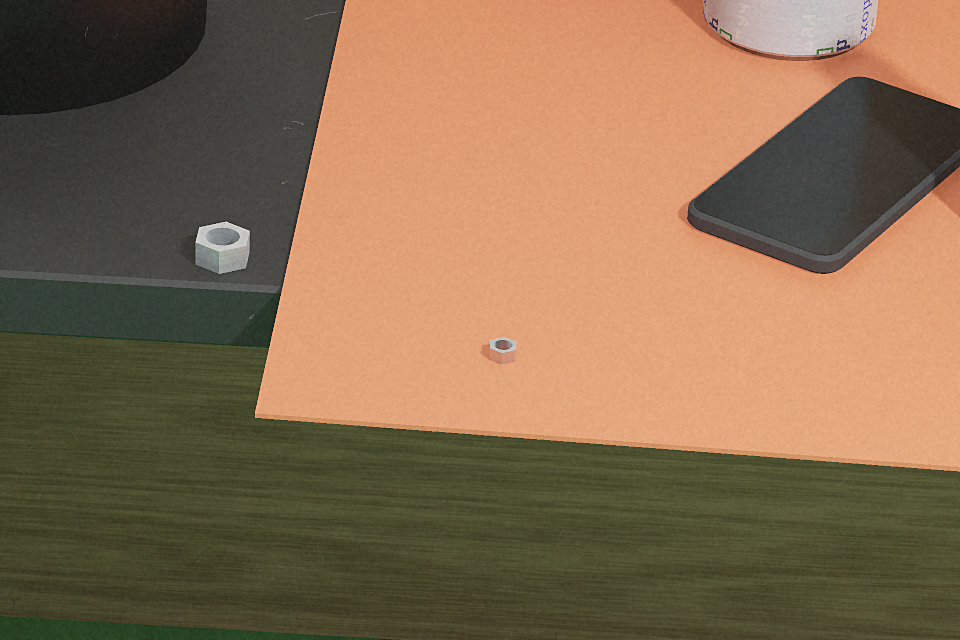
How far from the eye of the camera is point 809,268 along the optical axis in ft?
4.59

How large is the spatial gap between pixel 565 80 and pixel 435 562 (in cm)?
81.7

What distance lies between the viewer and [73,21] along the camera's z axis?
1.46m

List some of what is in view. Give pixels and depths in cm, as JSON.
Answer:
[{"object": "phone", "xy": [834, 176], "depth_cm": 144.8}]

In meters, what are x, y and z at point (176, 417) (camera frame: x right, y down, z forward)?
(-0.186, 0.060, 2.245)

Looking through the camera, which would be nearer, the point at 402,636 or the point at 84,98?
the point at 84,98

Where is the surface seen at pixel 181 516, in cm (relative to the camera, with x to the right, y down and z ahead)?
(-18.6, 12.3, 228.5)

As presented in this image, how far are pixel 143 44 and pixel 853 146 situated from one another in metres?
0.29

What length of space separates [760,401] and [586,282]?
0.10 m

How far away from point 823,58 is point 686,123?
0.09 metres

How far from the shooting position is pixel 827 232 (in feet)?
4.63

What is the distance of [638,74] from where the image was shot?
152.9cm

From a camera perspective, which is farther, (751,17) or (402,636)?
(402,636)

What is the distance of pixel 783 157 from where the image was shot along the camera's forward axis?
145.9cm

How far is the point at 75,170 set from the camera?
144.6 centimetres

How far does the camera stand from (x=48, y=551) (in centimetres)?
230.4

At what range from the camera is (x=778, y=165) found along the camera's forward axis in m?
1.45

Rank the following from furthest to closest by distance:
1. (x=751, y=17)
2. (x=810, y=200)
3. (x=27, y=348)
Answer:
1. (x=27, y=348)
2. (x=751, y=17)
3. (x=810, y=200)
